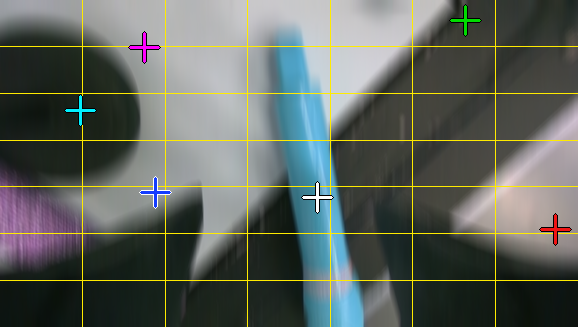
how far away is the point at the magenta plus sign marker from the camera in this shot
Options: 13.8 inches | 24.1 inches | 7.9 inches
7.9 inches

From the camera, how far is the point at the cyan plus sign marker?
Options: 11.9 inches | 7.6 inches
7.6 inches

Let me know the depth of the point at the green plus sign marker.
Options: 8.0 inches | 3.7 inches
8.0 inches

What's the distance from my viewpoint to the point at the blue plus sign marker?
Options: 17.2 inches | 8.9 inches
8.9 inches

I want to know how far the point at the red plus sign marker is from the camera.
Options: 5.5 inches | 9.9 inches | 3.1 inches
9.9 inches

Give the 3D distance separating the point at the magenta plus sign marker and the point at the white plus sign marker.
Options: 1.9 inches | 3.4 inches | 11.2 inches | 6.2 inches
6.2 inches

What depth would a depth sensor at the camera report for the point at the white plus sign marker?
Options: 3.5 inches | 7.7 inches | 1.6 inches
7.7 inches

